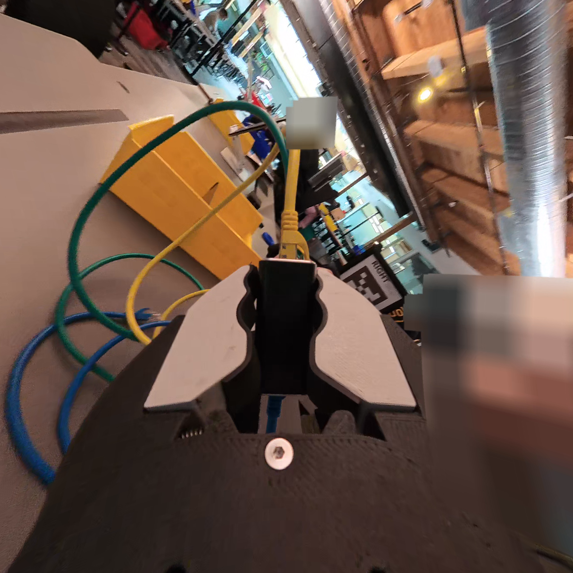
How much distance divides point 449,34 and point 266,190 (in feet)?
13.548

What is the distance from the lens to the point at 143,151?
0.195 m

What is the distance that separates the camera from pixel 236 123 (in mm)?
1364

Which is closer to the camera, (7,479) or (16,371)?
(7,479)

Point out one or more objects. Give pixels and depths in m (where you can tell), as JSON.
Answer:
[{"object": "black switch", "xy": [286, 328], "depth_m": 0.114}, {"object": "yellow ethernet cord", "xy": [291, 198]}, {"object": "green ethernet cord", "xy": [93, 198]}, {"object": "desk", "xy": [40, 192], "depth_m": 0.278}, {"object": "blue ethernet cord", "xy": [272, 414]}, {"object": "yellow bin", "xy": [186, 198], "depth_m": 0.378}]

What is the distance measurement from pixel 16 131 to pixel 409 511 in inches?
19.32

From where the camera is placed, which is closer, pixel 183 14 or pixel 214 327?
pixel 214 327

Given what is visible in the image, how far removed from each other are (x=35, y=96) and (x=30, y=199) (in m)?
0.216

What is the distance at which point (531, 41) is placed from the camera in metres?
1.675

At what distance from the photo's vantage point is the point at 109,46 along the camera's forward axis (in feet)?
7.879

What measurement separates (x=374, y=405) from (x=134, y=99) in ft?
3.131

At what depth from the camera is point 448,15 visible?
319.4 cm

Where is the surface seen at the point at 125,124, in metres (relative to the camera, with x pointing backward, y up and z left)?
(-0.511, 0.344, 0.342)

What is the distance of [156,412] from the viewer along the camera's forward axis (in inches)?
2.43

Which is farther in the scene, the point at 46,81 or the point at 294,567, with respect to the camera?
the point at 46,81

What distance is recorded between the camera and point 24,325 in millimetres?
203

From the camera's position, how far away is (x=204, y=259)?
456 mm

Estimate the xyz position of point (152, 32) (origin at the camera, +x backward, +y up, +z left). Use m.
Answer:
(-3.122, 3.303, 1.734)
